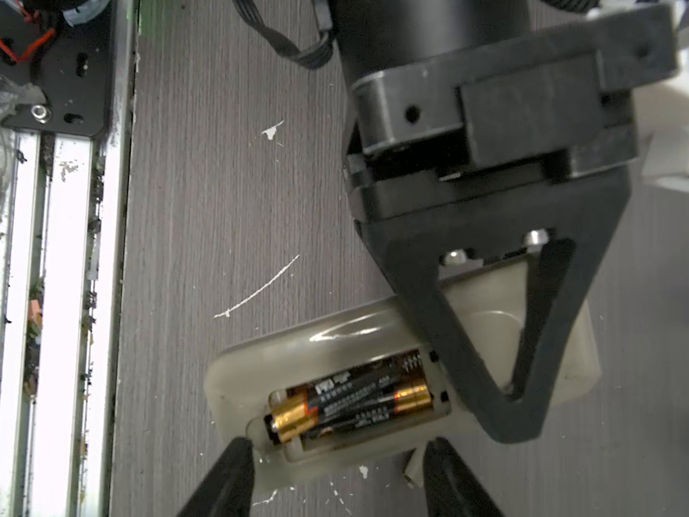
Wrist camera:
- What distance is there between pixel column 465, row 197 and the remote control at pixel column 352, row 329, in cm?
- 5.5 centimeters.
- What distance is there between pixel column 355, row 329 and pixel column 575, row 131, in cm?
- 7.9 centimeters.
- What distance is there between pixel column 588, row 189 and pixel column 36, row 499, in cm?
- 34.1 centimeters.
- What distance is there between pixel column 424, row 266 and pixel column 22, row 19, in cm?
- 30.0 centimeters.
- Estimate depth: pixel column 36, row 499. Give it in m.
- 0.240 meters.
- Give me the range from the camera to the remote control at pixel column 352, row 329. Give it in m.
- 0.121 meters.
